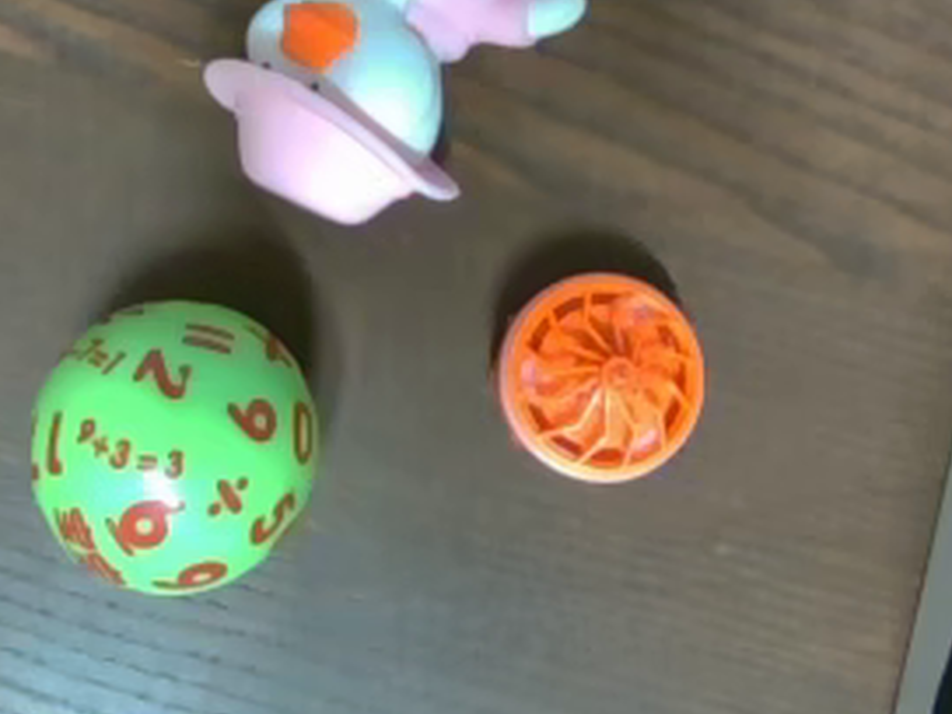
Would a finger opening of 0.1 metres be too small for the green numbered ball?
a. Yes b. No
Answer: b
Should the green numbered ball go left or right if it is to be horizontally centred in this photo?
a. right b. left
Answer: a
